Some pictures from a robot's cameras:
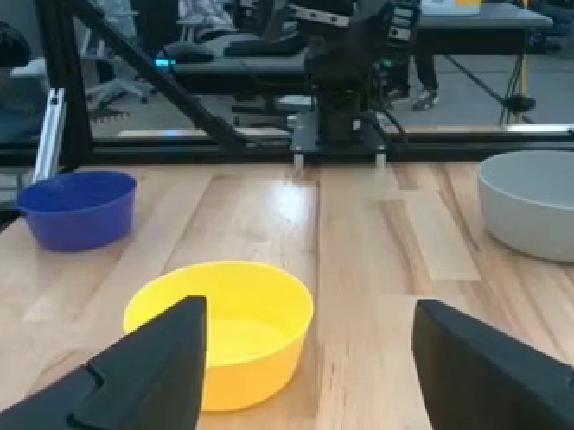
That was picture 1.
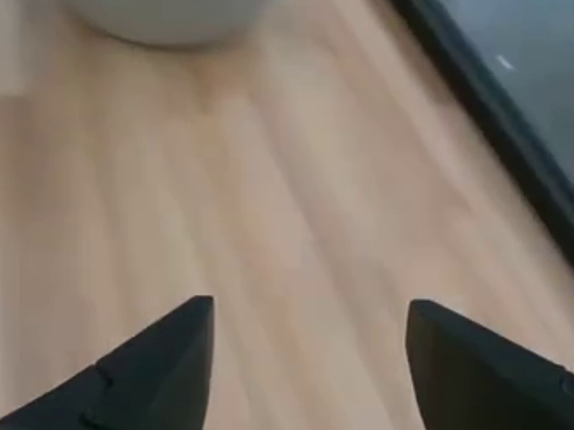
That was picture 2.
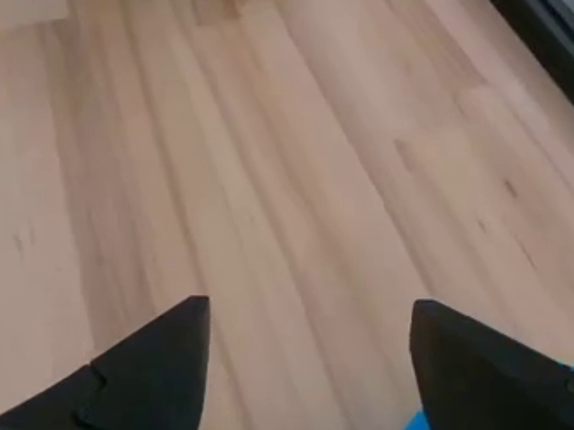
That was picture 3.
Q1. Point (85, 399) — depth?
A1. 6.3cm.

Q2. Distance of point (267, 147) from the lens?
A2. 29.3cm.

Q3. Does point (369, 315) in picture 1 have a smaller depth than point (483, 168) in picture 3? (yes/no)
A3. No.

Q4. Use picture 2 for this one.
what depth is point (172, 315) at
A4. 9.4cm.

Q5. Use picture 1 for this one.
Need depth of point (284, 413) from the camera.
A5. 33.3cm.

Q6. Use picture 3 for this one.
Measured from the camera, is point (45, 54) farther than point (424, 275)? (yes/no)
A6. Yes.

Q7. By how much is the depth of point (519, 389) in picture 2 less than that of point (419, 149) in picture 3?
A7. 23.0cm.

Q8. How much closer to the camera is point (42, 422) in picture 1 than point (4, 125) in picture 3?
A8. 22.8cm.

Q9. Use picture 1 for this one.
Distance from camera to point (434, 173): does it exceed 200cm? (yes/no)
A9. No.

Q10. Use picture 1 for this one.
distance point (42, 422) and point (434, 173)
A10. 68.4cm.

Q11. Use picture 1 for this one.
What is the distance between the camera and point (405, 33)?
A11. 56.9cm.

